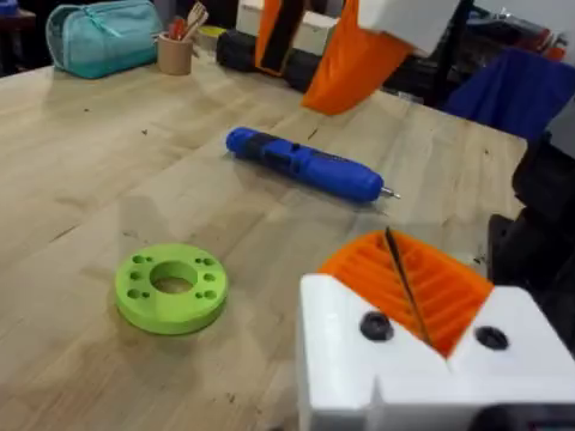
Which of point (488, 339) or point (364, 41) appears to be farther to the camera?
point (364, 41)

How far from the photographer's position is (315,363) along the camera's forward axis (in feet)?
0.331

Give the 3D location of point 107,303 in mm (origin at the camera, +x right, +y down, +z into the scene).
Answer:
(-141, 69, 337)

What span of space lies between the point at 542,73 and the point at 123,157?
1312 mm

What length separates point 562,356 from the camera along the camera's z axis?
106mm

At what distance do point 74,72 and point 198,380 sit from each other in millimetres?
560

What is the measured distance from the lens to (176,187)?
48.6 centimetres

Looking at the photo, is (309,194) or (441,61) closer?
(309,194)

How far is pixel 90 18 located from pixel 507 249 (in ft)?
2.150

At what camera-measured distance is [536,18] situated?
1704 mm

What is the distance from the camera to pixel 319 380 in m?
0.097

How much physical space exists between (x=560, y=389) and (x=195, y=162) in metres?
0.492

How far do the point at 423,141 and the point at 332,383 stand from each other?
708 millimetres

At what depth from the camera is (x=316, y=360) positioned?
101mm

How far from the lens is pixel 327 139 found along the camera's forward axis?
67.8cm

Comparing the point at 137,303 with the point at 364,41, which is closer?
the point at 364,41

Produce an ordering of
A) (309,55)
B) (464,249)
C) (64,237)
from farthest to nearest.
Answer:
1. (309,55)
2. (464,249)
3. (64,237)

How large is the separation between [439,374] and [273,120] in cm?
62.7

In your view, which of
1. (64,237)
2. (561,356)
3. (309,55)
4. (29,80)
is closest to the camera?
(561,356)

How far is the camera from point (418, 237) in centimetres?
50.6

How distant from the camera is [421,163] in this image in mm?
673

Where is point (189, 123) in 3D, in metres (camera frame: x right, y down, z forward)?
(-0.139, -0.131, 0.622)

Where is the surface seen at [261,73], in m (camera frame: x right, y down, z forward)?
(-0.051, -0.281, 0.866)
